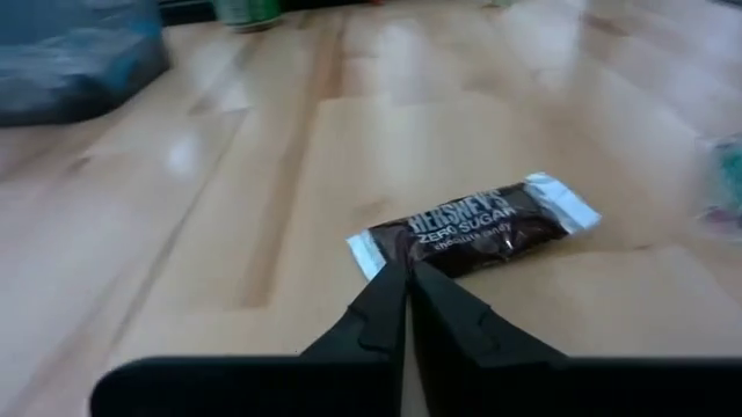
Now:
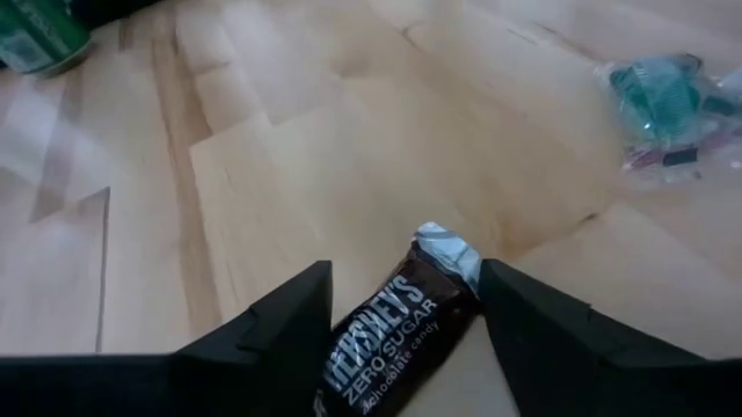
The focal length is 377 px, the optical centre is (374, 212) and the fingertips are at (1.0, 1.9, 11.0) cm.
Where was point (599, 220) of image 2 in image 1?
[651, 252]
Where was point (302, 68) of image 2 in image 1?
[433, 75]
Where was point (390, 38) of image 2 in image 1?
[519, 74]
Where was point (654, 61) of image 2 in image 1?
out of view
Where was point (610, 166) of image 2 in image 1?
[681, 216]
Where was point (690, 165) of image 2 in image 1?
out of view
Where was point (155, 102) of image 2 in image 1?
[308, 67]
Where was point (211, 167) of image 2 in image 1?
[330, 117]
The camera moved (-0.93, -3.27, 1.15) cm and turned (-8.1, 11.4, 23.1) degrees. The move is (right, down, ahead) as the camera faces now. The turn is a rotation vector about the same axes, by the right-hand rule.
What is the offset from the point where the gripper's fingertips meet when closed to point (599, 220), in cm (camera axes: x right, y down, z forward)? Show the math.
In image 1: (651, 252)
Lens distortion: small
Corrected for the turn = (651, 252) rotated by (8.1, -11.4, -23.1) degrees = (538, 112)
Disparity in y = 112 − 220 = -108 px
Pixels from centre = 112 − 212 = -100 px
Depth = (focal length × move down − pixels from centre × move ahead) ÷ disparity = (377 × (-3.27) − (-100) × 1.15) ÷ (-108) = (-1232.79 − (-115)) ÷ (-108) = -1117.79 ÷ (-108) = 10.3 cm
Right of the camera = (x − centre x) × depth ÷ focal length = (599 − 374) × 10.3 ÷ 377 = 6.1 cm
Down from the camera = (y − centre y) × depth ÷ focal length = (220 − 212) × 10.3 ÷ 377 = 0.2 cm
Offset = (right, down, depth) − fingertips = (6.1, 0.2, 10.3) − (1.0, 1.9, 11.0) = (5.1, -1.7, -0.7) cm
If I closed now, would that point be between the fingertips? no
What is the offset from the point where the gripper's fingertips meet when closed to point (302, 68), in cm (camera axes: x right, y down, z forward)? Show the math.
In image 1: (433, 75)
Lens distortion: small
Corrected for the turn = (433, 75) rotated by (8.1, -11.4, -23.1) degrees = (287, 14)
Disparity in y = 14 − 68 = -54 px
Pixels from centre = 14 − 212 = -198 px
Depth = (focal length × move down − pixels from centre × move ahead) ÷ disparity = (377 × (-3.27) − (-198) × 1.15) ÷ (-54) = (-1232.79 − (-227.7)) ÷ (-54) = -1005.09 ÷ (-54) = 18.6 cm
Right of the camera = (x − centre x) × depth ÷ focal length = (302 − 374) × 18.6 ÷ 377 = -3.6 cm
Down from the camera = (y − centre y) × depth ÷ focal length = (68 − 212) × 18.6 ÷ 377 = -7.1 cm
Offset = (right, down, depth) − fingertips = (-3.6, -7.1, 18.6) − (1.0, 1.9, 11.0) = (-4.6, -9.0, 7.6) cm
If I closed now, would that point be between the fingertips? no
